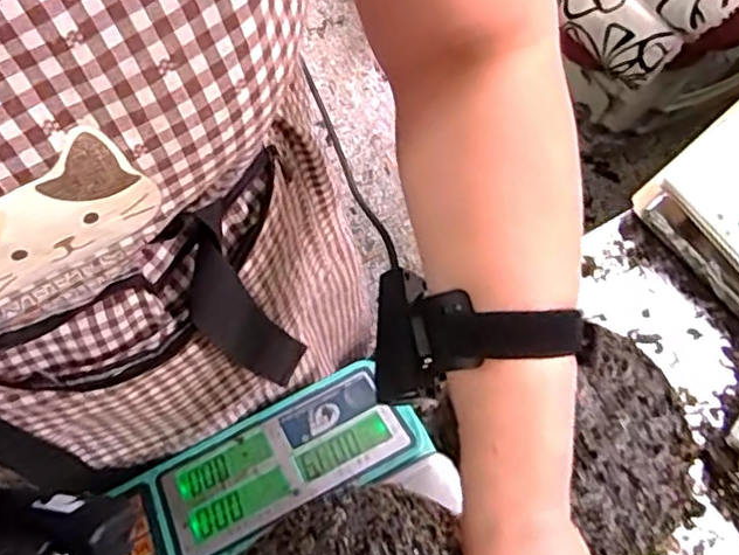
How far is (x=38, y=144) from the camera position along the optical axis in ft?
0.583

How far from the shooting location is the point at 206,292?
341mm

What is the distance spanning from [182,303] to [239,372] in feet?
0.317

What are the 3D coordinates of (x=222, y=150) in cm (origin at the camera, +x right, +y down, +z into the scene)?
(-4.7, -4.1, 21.8)

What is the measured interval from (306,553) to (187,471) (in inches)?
4.94

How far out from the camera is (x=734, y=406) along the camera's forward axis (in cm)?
73.2

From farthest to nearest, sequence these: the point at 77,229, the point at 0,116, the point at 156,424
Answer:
1. the point at 156,424
2. the point at 77,229
3. the point at 0,116

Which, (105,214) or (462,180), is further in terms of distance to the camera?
(462,180)

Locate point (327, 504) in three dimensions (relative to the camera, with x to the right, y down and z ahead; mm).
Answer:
(-29, 141, 472)

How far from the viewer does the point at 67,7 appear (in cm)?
16.1

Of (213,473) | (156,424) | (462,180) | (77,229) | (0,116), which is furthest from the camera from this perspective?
(213,473)

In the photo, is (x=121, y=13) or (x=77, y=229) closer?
(x=121, y=13)

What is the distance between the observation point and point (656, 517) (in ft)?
2.065

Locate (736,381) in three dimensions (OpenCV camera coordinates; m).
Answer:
(0.354, 0.096, 0.739)

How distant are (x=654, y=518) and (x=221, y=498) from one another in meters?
0.356

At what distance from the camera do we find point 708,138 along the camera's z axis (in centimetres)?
74.9

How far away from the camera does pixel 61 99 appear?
176mm

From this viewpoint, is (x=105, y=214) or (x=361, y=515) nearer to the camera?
(x=105, y=214)

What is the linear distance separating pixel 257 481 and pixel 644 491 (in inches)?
12.85

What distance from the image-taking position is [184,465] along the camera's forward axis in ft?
1.767

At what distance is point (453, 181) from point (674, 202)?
1.618ft

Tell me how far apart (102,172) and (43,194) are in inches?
0.66

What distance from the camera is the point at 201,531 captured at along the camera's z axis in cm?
50.8
